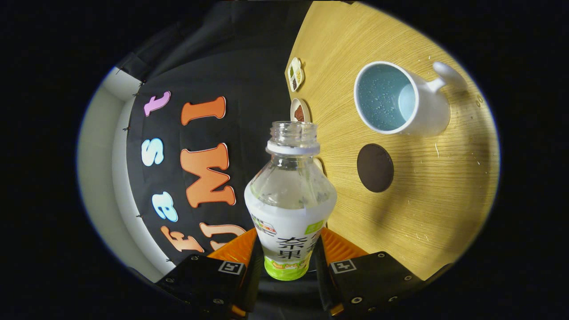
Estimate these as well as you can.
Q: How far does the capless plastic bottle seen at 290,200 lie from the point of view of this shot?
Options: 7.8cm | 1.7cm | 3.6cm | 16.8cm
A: 7.8cm
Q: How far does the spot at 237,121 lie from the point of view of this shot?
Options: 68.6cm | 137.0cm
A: 68.6cm
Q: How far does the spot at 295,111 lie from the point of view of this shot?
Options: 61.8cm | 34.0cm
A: 61.8cm
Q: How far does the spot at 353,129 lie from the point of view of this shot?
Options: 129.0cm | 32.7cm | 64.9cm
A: 32.7cm
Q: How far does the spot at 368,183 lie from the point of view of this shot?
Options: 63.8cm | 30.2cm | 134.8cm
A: 30.2cm
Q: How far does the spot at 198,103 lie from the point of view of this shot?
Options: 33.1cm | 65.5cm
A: 65.5cm
